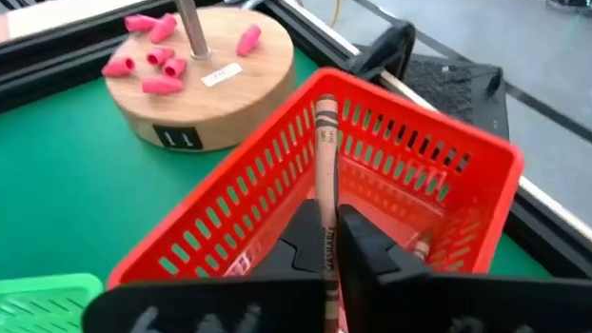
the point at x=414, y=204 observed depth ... 0.190 m.
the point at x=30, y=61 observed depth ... 0.268 m.
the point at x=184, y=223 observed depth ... 0.132 m.
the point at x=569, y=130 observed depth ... 1.280 m.
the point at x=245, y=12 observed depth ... 0.255 m.
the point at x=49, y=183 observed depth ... 0.208 m.
